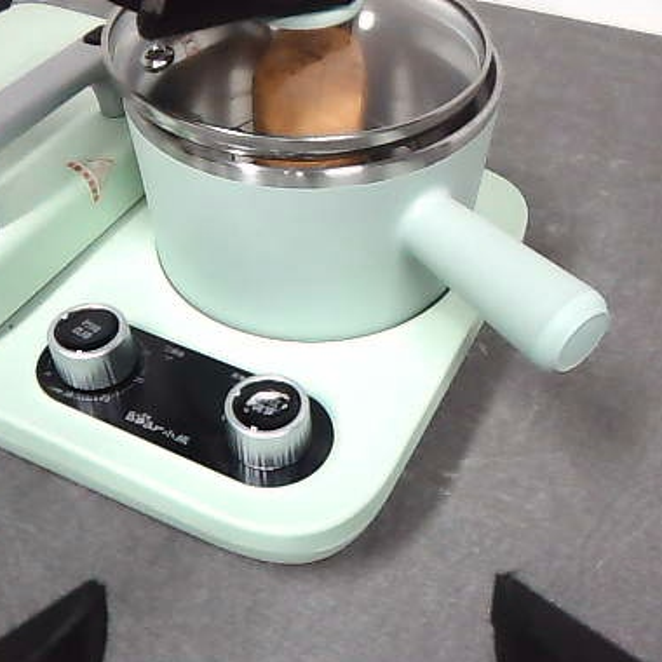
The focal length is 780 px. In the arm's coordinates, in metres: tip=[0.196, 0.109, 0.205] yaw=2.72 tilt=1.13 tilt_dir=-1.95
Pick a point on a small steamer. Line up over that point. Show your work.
Small steamer: at (321, 227)
Where the gripper would land: below the image
Error right in the image: about 0.002 m
Error up in the image: about 0.195 m
Image right, in the arm's axes = (cos(yaw), sin(yaw)) = (cos(2.72), sin(2.72)) = (-0.912, 0.409)
Image up, in the arm's axes = (-sin(yaw), cos(yaw)) = (-0.409, -0.912)
Move = error right * image right + error up * image up = 0.002 * (-0.912, 0.409) + 0.195 * (-0.409, -0.912) = (-0.082, -0.177) m
New position = tip + move = (0.196, 0.109) + (-0.082, -0.177) = (0.114, -0.068) m
Distance to move = sqrt((-0.082)^2 + (-0.177)^2) = 0.195 m
Lined up to begin with (within 0.02 m)? 0.195 >= 0.02, so no
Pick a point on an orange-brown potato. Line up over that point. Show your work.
Orange-brown potato: at (309, 79)
Where the gripper would land: below the image
Error right in the image: about -0.001 m
Error up in the image: about 0.254 m
Image right, in the arm's axes = (cos(yaw), sin(yaw)) = (cos(2.72), sin(2.72)) = (-0.912, 0.409)
Image up, in the arm's axes = (-sin(yaw), cos(yaw)) = (-0.409, -0.912)
Move = error right * image right + error up * image up = -0.001 * (-0.912, 0.409) + 0.254 * (-0.409, -0.912) = (-0.103, -0.232) m
New position = tip + move = (0.196, 0.109) + (-0.103, -0.232) = (0.093, -0.123) m
Distance to move = sqrt((-0.103)^2 + (-0.232)^2) = 0.254 m
Lined up to begin with (within 0.02 m)? 0.254 >= 0.02, so no
